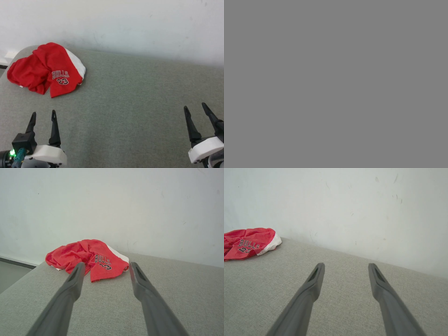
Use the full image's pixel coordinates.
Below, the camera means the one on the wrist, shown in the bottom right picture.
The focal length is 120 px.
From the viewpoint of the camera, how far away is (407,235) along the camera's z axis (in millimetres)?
414

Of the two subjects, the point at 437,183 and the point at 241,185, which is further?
the point at 241,185

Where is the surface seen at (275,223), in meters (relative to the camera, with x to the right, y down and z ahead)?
(-0.372, -0.175, 0.751)

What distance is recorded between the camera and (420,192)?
344 mm

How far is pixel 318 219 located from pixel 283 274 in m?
0.35

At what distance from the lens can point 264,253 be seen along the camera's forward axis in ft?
1.36

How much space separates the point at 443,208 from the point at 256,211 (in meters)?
0.96

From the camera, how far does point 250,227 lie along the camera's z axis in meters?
0.90

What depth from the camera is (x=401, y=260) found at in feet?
1.52

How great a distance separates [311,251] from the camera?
447 mm

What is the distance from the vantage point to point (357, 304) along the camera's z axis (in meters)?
0.23

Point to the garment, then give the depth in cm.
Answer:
[242, 243], 43.4 cm

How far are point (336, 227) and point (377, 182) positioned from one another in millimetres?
245

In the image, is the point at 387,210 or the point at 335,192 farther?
the point at 335,192

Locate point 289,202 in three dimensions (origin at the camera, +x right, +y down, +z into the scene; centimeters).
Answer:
(-23.7, -25.2, 62.5)

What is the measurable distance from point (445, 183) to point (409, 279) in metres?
0.30

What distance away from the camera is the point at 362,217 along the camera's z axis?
18.59 inches

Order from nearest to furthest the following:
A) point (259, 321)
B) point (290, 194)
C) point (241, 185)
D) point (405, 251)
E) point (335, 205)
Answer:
point (259, 321)
point (405, 251)
point (335, 205)
point (290, 194)
point (241, 185)
